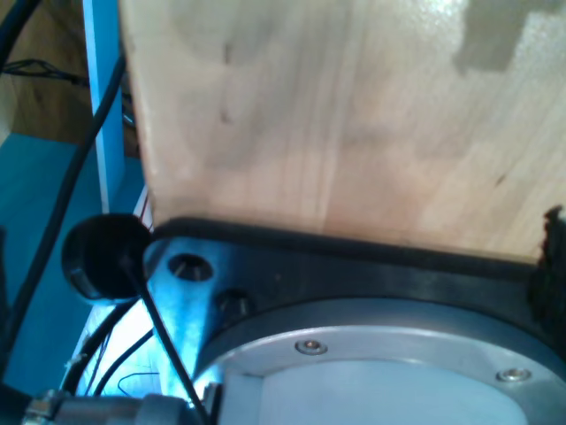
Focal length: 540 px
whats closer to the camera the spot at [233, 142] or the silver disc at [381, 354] spot at [233, 142]
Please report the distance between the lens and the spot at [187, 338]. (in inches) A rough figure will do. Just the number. 6
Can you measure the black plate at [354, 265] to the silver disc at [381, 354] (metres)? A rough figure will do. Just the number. 0.03
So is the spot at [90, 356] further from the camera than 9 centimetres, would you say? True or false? true
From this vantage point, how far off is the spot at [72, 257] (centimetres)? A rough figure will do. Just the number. 14
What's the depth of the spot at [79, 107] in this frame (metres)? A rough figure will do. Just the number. 1.25
